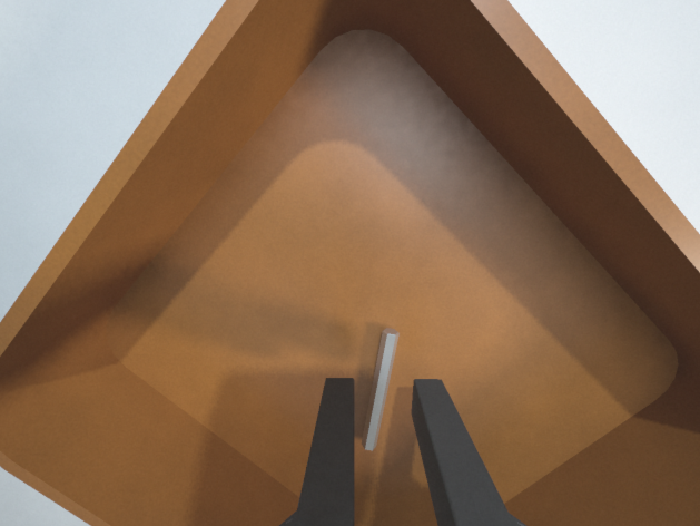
(1) What distance separates the point at (x=352, y=207) from the camera? Tell me briefly.
Solution: Roughly 10.6 centimetres.
(2) Give the depth of the tray @ (x=344, y=237) relative to the camera. Tell me briefly.
Solution: That's 10.8 centimetres.
(3) Where along the depth axis is the point at (x=176, y=257), counting from the camera? Tell me briefly.
Solution: I'd estimate 11.3 centimetres.
(4) How distant is the tray @ (x=344, y=237) from the point at (x=58, y=484)? Tell me briefly.
Solution: Roughly 10.1 centimetres.
(5) Where along the depth axis is the point at (x=314, y=83), counting from the camera? Tell me briefly.
Solution: 9.7 centimetres or so.
(6) How far do you reckon the point at (x=366, y=125) is from the point at (x=314, y=83)? Tell me briefly.
Solution: Close to 1.9 centimetres.
